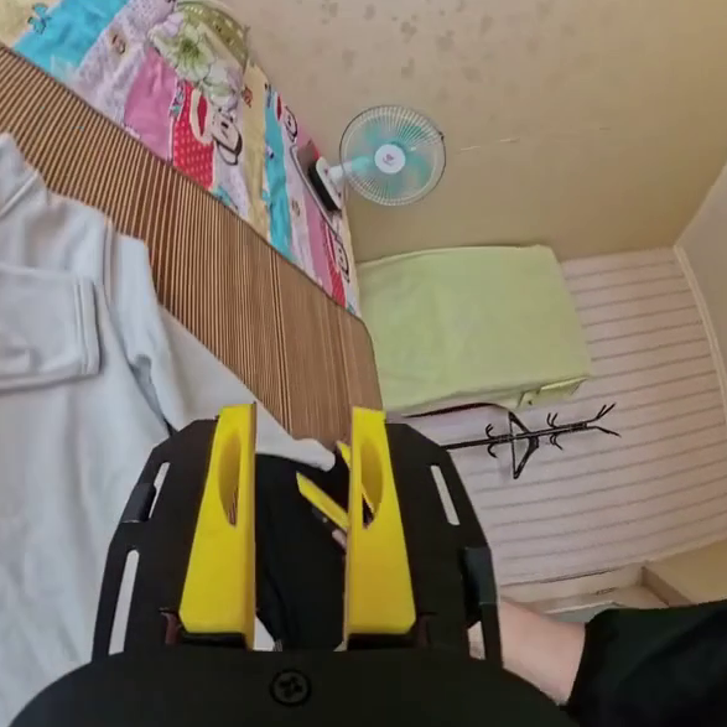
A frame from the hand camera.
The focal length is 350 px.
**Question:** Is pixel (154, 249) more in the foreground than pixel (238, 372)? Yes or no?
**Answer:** yes

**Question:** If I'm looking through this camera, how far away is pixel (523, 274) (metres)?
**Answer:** 2.5 m

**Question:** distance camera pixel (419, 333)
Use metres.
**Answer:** 2.4 m

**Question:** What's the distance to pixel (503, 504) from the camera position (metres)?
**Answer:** 2.5 m

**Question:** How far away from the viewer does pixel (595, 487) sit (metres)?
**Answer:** 2.4 m

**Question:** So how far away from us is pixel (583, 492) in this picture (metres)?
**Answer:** 2.4 m

